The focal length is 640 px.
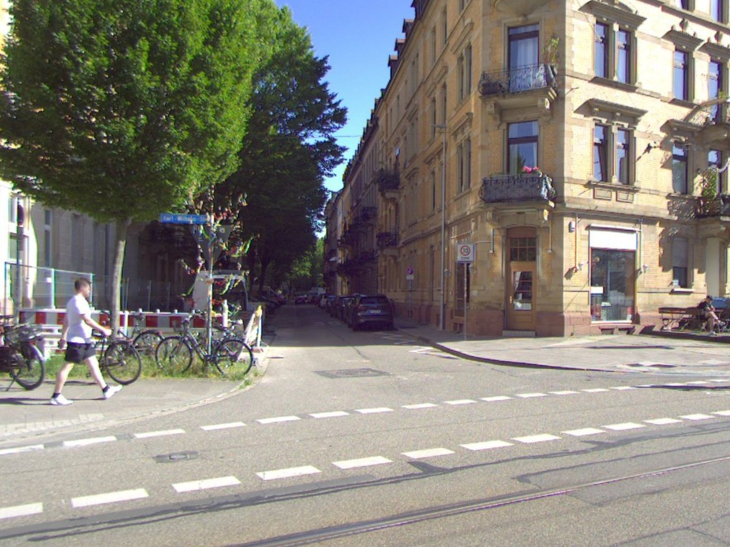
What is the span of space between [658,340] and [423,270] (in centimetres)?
1682

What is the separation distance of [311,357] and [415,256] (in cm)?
2170

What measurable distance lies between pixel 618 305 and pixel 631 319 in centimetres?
69

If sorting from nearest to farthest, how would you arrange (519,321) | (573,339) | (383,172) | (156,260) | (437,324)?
(573,339)
(519,321)
(437,324)
(156,260)
(383,172)

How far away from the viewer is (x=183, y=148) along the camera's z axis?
1182 centimetres

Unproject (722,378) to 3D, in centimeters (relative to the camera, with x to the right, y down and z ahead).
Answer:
(611, 172, 1068)

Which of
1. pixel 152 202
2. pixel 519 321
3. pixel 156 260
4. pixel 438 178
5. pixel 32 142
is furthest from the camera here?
pixel 156 260

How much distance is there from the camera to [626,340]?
17476mm

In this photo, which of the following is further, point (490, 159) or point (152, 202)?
point (490, 159)

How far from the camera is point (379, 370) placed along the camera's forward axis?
11776 mm

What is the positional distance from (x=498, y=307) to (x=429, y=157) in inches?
458

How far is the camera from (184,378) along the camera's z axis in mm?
10646

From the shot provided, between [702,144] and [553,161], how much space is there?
8.55m

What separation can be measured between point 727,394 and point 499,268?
14.2 meters

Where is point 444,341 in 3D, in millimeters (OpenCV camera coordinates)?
(2400, 1972, 19231)

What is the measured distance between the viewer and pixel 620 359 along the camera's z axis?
560 inches

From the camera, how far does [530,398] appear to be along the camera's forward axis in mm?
8461

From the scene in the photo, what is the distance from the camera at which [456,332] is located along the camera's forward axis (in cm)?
2084

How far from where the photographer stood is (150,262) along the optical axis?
38597mm

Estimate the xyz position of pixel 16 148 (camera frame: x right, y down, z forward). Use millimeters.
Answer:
(-5945, -2059, 11274)

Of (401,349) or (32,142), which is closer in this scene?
(32,142)

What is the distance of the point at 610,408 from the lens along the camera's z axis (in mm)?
7760

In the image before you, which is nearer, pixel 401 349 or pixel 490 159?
pixel 401 349
